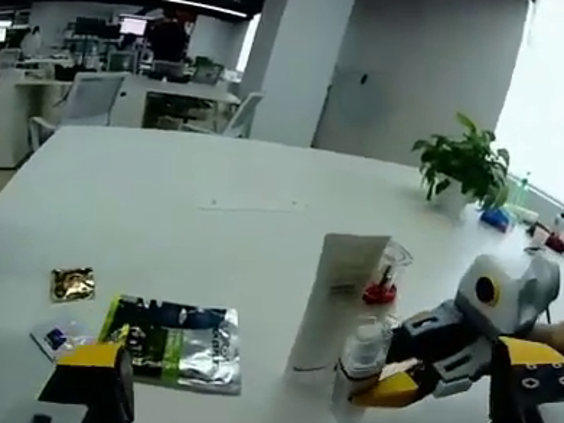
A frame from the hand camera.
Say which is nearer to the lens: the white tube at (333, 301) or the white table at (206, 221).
the white tube
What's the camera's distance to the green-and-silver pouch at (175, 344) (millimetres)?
~299 mm
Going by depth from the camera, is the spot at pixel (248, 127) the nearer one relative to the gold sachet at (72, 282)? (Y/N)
N
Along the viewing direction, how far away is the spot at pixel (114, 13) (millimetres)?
~4867 mm
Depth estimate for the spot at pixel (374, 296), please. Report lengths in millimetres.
~259 mm
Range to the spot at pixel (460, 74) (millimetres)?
~2314 mm
